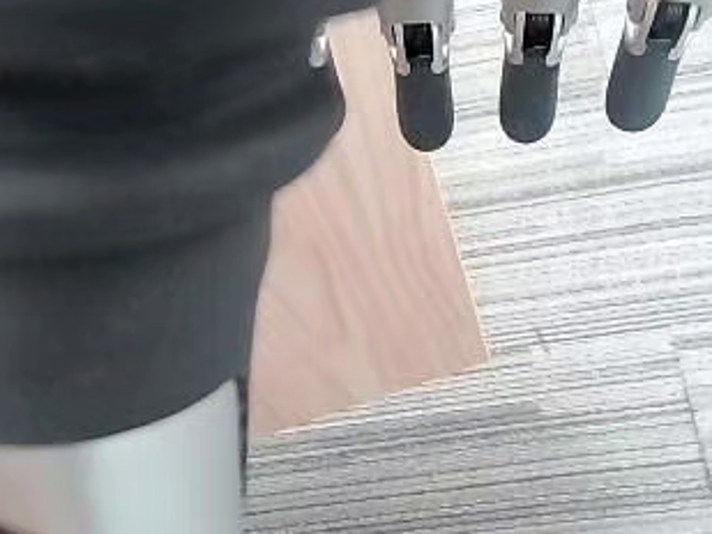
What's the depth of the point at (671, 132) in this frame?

About 71.3 centimeters

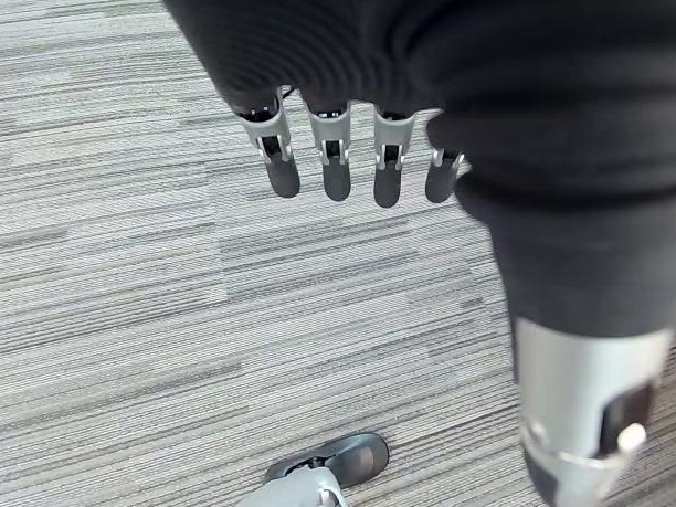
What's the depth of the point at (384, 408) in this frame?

About 50.2 centimeters

